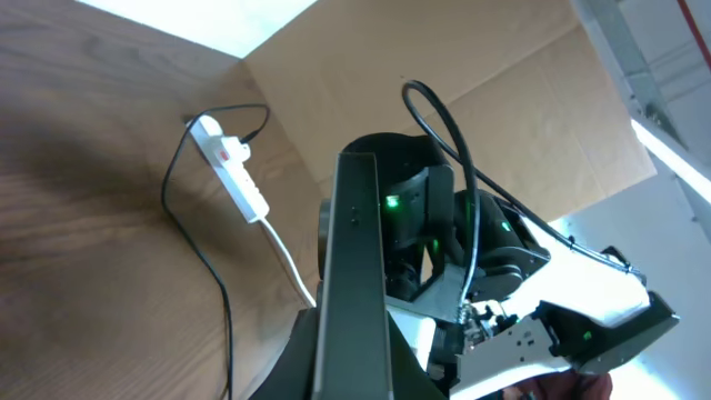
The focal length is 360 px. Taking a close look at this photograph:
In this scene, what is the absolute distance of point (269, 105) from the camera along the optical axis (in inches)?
40.60

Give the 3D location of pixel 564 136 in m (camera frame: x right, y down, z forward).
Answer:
(0.519, -0.162, 0.902)

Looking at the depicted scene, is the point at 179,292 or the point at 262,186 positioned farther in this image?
the point at 262,186

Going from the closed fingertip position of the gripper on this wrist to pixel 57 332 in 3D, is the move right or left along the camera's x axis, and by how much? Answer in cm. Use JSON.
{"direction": "left", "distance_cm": 25.5}

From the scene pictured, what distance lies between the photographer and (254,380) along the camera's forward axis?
0.477 meters

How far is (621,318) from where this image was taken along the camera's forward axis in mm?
359

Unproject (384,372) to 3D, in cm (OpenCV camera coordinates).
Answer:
(0.5, 3.0, 6.4)

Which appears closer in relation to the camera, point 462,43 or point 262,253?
point 262,253

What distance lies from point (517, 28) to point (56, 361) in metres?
1.026

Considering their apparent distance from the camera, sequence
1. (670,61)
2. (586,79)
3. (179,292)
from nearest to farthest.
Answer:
(179,292), (586,79), (670,61)

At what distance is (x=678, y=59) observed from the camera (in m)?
2.860

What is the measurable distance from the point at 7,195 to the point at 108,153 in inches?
5.23

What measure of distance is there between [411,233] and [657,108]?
392.0cm

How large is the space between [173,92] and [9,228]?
15.55 inches

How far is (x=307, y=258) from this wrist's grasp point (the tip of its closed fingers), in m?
0.704

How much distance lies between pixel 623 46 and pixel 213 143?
3.715 meters

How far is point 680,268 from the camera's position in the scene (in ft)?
11.199

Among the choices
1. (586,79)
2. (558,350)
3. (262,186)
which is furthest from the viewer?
(586,79)

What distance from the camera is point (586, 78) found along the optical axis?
0.870 metres

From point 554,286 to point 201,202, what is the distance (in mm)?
488

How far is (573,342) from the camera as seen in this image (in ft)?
1.306

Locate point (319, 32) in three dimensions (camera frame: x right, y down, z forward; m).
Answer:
(-0.104, -0.450, 0.966)

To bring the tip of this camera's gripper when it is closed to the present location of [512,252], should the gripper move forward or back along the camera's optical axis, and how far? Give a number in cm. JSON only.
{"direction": "forward", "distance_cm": 15.1}

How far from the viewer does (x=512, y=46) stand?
34.88 inches

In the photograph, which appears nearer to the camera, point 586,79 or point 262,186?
point 262,186

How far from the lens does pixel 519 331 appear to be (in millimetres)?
449

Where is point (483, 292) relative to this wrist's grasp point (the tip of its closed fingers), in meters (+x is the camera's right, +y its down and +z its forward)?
(0.090, 0.032, 0.160)
